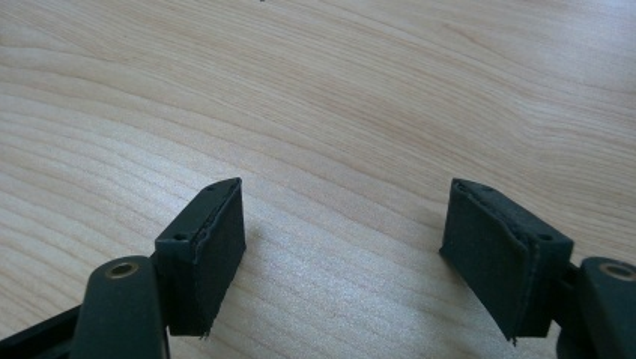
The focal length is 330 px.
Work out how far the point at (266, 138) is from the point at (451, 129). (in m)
0.074 meters
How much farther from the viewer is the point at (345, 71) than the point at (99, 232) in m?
0.037 meters
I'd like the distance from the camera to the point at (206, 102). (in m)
0.138 meters
